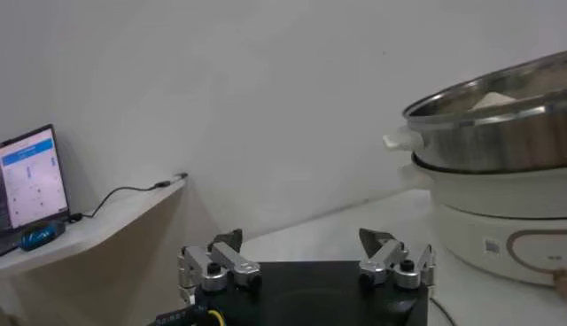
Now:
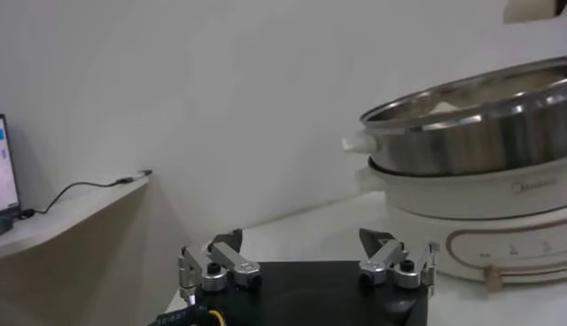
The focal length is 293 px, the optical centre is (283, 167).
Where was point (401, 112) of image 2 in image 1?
[447, 106]
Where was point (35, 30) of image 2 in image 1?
[78, 44]
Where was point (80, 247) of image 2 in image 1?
[122, 249]
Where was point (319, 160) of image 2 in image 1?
[353, 158]
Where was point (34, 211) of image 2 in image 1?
[82, 215]
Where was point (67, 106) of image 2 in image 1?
[107, 115]
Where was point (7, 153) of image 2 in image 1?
[56, 161]
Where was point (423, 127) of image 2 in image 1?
[476, 121]
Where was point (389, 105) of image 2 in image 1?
[433, 98]
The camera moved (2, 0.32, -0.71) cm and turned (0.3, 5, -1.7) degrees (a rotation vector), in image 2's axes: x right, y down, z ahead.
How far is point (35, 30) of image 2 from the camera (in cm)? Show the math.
Same point in image 1: (78, 44)
Lens distortion: small
With the camera's turn undone = (78, 44) rotated by (-0.3, -5, 1.7) degrees = (42, 31)
Shift in x = 42 − 35 = 7 px, too small to triangulate
Estimated depth ≈ 68.4 cm
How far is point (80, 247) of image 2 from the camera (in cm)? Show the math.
Same point in image 1: (122, 249)
Lens distortion: small
With the camera's turn undone = (122, 249) rotated by (-0.3, -5, 1.7) degrees = (84, 250)
Shift in x = 84 − 80 = 4 px, too small to triangulate
Estimated depth ≈ 80.1 cm
